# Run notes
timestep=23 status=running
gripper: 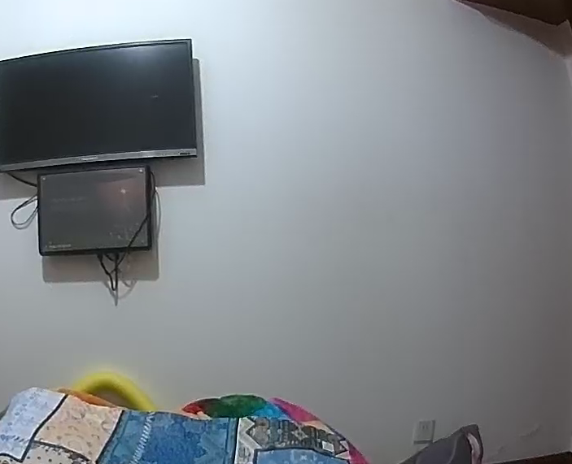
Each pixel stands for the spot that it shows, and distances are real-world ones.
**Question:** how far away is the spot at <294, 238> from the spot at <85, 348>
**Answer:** 0.83 m

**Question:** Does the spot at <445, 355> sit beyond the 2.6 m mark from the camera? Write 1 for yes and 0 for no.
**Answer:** 0

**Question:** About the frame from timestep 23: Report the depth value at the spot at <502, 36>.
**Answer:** 1.99 m

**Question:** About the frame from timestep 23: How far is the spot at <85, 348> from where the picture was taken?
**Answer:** 1.62 m

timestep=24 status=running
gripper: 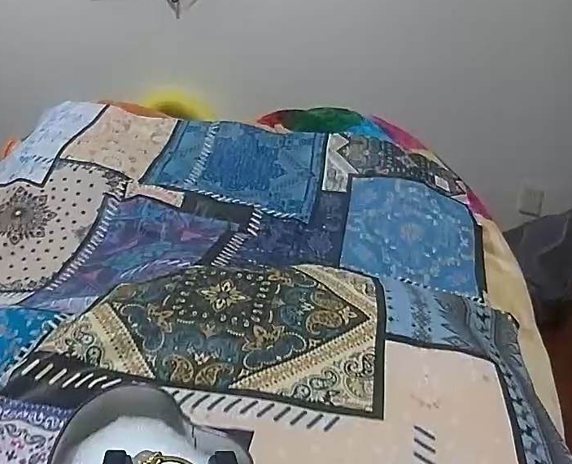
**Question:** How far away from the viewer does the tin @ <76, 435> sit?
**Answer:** 0.22 m

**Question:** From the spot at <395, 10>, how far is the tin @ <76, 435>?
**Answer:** 1.46 m

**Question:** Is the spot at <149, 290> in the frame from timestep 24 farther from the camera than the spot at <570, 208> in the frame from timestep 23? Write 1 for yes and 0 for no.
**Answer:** 0

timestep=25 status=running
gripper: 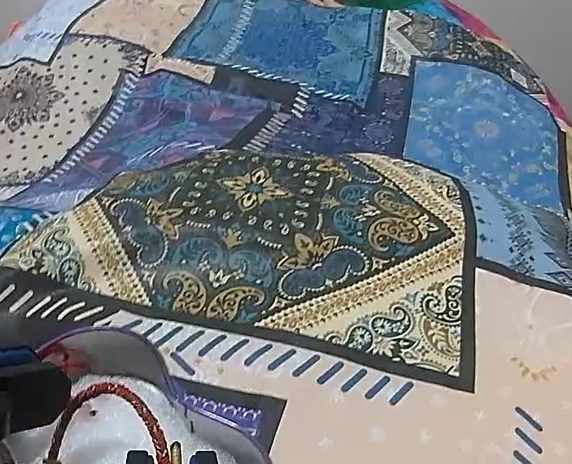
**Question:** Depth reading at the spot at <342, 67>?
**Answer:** 0.62 m

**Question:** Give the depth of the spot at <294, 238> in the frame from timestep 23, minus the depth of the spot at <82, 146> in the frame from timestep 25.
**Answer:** 1.28 m

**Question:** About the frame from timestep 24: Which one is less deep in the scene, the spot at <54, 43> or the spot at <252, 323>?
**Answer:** the spot at <252, 323>

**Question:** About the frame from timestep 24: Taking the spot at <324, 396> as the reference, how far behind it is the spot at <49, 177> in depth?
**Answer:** 0.37 m

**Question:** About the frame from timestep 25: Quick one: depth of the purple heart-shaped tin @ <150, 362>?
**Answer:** 0.16 m

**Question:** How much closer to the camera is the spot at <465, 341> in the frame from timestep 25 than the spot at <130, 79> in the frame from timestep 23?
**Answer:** 1.42 m

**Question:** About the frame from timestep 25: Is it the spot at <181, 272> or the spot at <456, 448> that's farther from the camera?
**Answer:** the spot at <181, 272>

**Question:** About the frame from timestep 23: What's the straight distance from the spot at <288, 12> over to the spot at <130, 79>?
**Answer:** 0.66 m

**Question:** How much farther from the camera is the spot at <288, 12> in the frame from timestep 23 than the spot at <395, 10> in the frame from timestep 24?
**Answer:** 0.44 m

